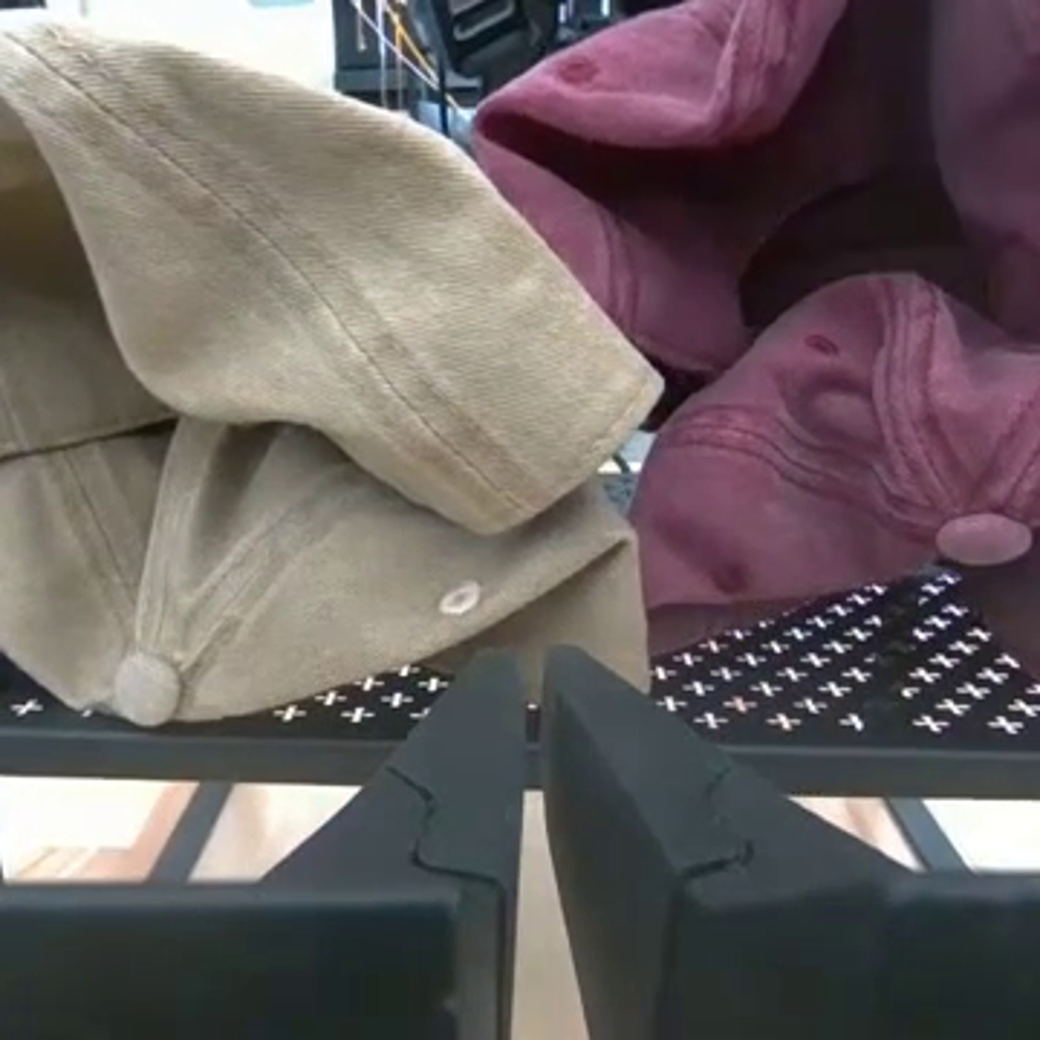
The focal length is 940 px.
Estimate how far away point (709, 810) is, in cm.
6.8
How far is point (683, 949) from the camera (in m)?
0.07
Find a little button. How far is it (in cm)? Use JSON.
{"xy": [983, 538], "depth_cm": 22.8}
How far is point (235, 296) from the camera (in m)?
0.18
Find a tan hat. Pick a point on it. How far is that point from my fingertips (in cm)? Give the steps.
Where the fingertips would meet: at (542, 684), depth ~ 10.9 cm
Tan hat: at (244, 391), depth ~ 18.7 cm
Forward = object depth - fingertip depth = 18.7 - 10.9 = 7.8 cm
Right of the fingertips ~ -5.2 cm
Down from the fingertips ~ -4.5 cm
Distance = sqrt(forward**2 + right**2 + down**2) = sqrt(7.8**2 + (-5.2)**2 + (-4.5)**2) = 10.4 cm
